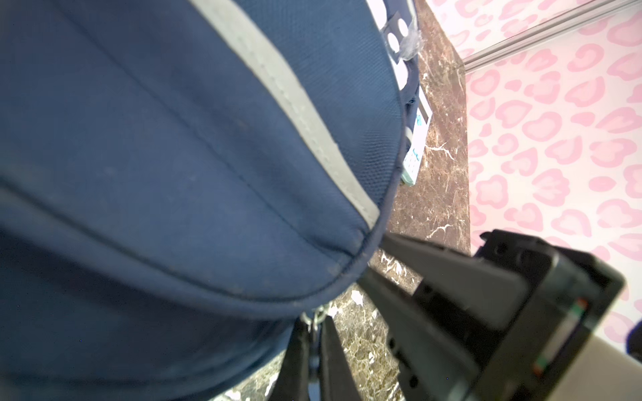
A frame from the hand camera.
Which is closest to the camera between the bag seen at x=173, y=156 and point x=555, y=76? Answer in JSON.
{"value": "bag seen at x=173, y=156"}
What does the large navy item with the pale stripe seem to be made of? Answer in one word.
Fabric
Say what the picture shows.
A close-up of a large navy item with a pale stripe held by black gripper fingers, with a white device with buttons partly visible behind it.
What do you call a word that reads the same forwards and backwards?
A word that reads the same in both directions is called a palindrome.
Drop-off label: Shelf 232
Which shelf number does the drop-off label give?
The label gives shelf number 232.
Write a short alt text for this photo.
A black gripper holds the edge of a navy bag near a pink patterned background.
